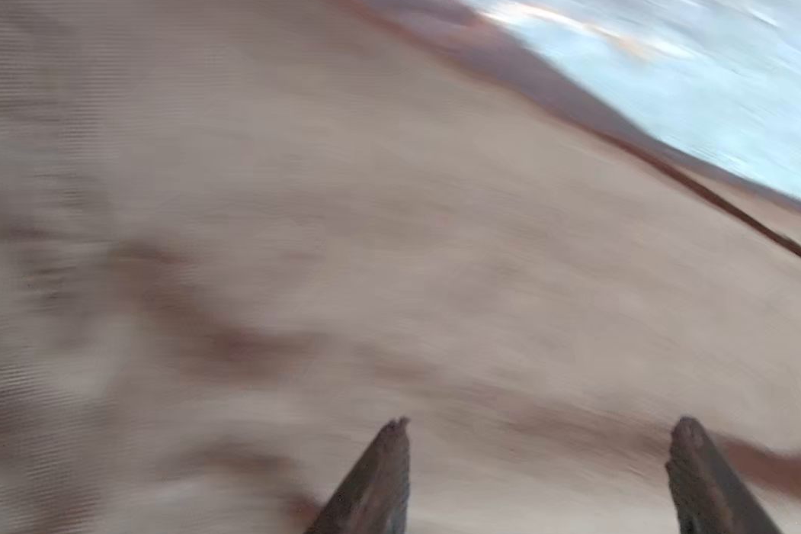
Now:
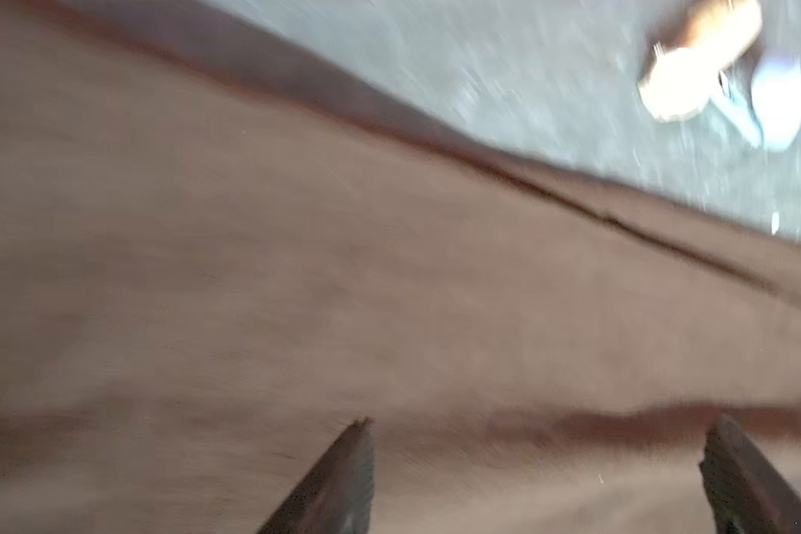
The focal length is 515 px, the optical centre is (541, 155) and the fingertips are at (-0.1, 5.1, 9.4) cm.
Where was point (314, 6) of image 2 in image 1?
[613, 74]
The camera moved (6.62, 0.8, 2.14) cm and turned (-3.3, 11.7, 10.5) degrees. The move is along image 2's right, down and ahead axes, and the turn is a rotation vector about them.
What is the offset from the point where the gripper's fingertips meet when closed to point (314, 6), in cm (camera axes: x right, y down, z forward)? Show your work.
Match in image 1: (613, 74)
Lens distortion: small
With the camera's turn undone = (613, 74) rotated by (3.3, -11.7, -10.5) degrees = (489, 42)
Parallax in x = 489 - 314 = 175 px
Pixels from centre = 489 - 541 = -52 px
Depth = (focal length * move right - pixels from centre * move ahead) / parallax = (515 * 6.62 - (-52) * 2.14) / 175 = (3409.3 - (-111.28)) / 175 = 3520.58 / 175 = 20.1 cm
Right of the camera ~ -8.9 cm
Down from the camera ~ -5.4 cm
Offset = (right, down, depth) - fingertips = (-8.9, -5.4, 20.1) - (-0.1, 5.1, 9.4) = (-8.8, -10.5, 10.7) cm
Between the fingers? no
